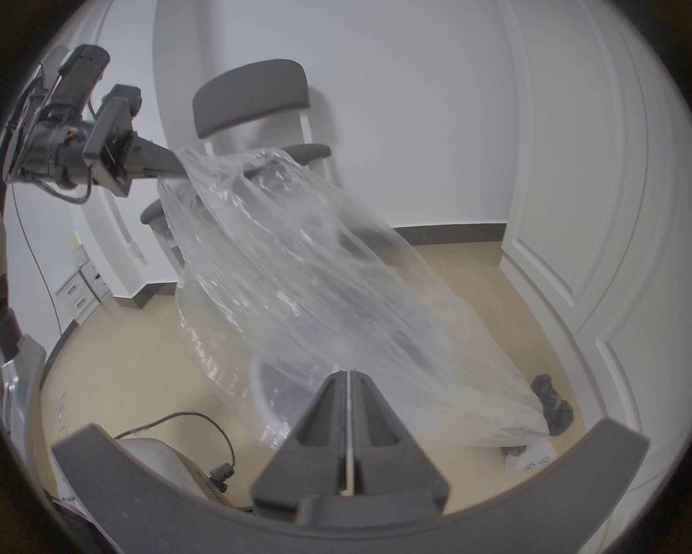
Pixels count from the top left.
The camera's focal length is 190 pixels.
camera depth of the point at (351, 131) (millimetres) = 568
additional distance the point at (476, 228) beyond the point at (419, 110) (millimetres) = 230
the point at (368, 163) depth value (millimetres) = 636
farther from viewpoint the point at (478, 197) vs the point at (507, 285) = point at (478, 197)
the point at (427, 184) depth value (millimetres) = 653
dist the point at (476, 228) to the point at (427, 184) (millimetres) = 311
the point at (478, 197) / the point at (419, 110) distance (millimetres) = 417
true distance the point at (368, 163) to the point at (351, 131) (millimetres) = 133
